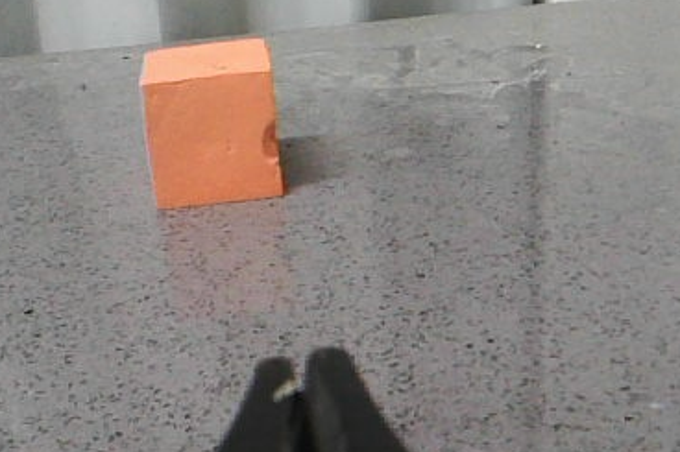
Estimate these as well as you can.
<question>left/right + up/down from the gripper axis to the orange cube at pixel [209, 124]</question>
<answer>Left: 0.041 m / down: 0.047 m</answer>
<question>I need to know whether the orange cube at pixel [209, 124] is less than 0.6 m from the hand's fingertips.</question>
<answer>Yep</answer>
